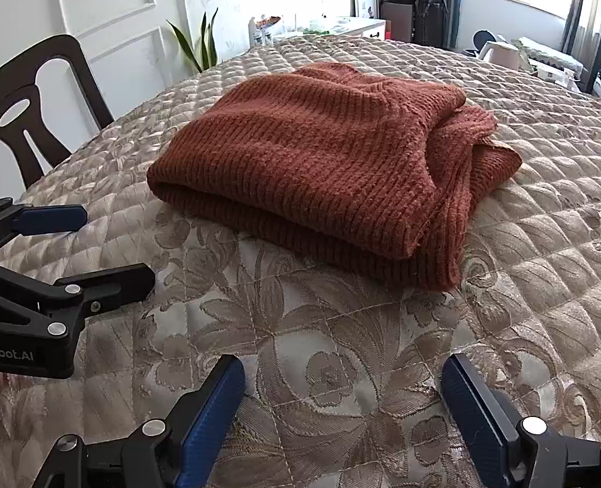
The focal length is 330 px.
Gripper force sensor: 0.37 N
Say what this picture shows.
A folded rust-colored ribbed knit garment lies on a quilted, floral-patterned surface, with parts of robot grippers in view.
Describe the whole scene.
A reddish-brown knit item sits folded on a shiny beige quilted cover with a floral pattern. Black and blue gripper fingers reach in from the bottom and the left edge. Behind it are a dark chair, a green plant, white paneling and a bright, cluttered part of the room near a window.
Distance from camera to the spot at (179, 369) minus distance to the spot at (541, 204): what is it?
About -4.6 cm.
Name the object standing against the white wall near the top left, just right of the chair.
It is a plant with long, upright green leaves.
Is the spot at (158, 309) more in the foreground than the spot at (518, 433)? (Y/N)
N.
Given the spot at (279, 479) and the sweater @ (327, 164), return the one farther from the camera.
The sweater @ (327, 164).
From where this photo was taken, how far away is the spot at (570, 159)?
About 19.2 cm.
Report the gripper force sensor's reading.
0.37 N
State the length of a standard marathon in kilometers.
A standard marathon is about 42.2 kilometers long.
